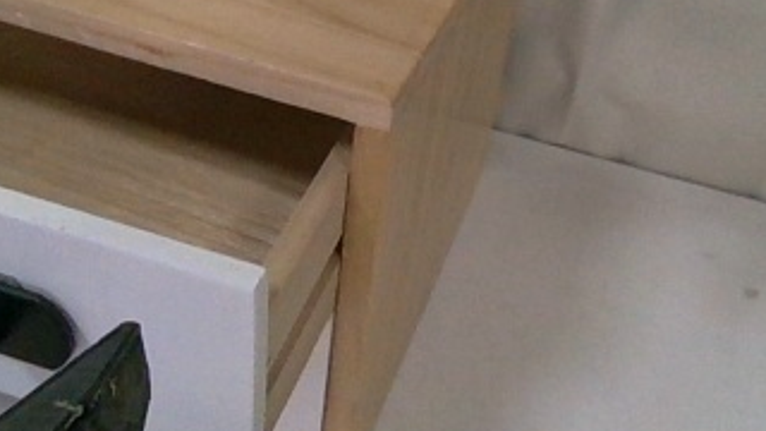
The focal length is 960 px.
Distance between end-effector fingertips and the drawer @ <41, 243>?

About 0.185 meters.

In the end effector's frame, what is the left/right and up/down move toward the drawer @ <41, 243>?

Left 0.114 meters, down 0.079 meters.

